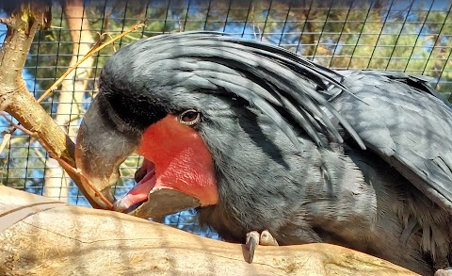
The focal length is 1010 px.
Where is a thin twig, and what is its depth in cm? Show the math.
Location: (87, 56)
Endpoints: (38, 99), (142, 22)
Span in pixels = √((142 − 38)² + (99 − 22)²) = 129 px
True span ≈ 10.5 cm
Depth = focal length × true span / span in pixels = 1010 × 10.5 / 129 = 82.2 cm
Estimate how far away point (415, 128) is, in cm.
77.5
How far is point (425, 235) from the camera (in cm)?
76.8
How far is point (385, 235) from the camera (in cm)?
76.2
